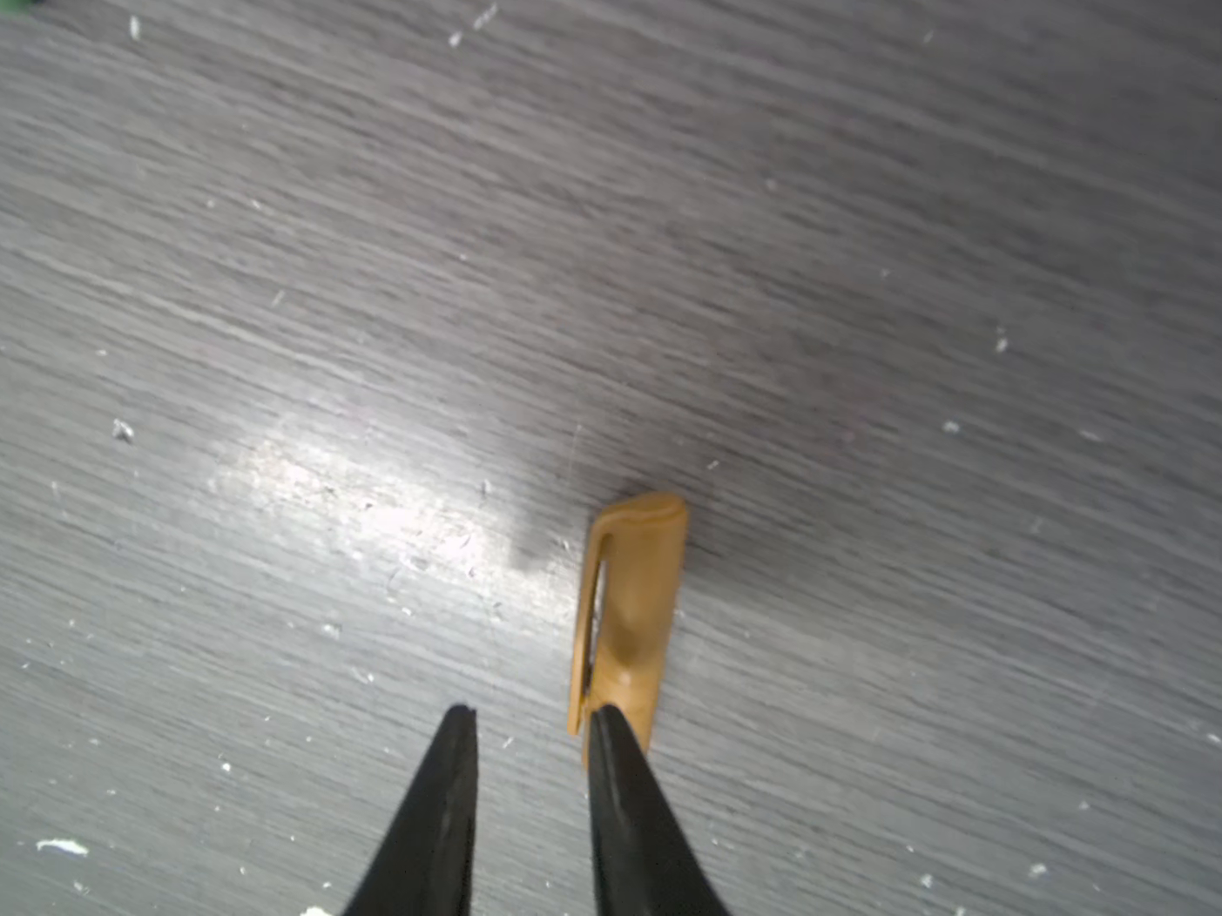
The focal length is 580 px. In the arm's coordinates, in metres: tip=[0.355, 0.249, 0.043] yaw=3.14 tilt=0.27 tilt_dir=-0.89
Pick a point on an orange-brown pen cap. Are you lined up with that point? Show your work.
Orange-brown pen cap: at (635, 543)
Spot straight below the gripper: (553, 623)
Error right in the picture: about 0.016 m
Error up in the picture: about 0.021 m
Picture right, in the arm's axes = (cos(yaw), sin(yaw)) = (cos(3.14), sin(3.14)) = (-1.000, 0.002)
Picture up, in the arm's axes = (-sin(yaw), cos(yaw)) = (-0.002, -1.000)
Move = error right * picture right + error up * picture up = 0.016 * (-1.000, 0.002) + 0.021 * (-0.002, -1.000) = (-0.016, -0.021) m
New position = tip + move = (0.355, 0.249) + (-0.016, -0.021) = (0.339, 0.228) m
Distance to move = sqrt((-0.016)^2 + (-0.021)^2) = 0.026 m
Lined up (within 0.02 m)? 0.026 >= 0.02, so no
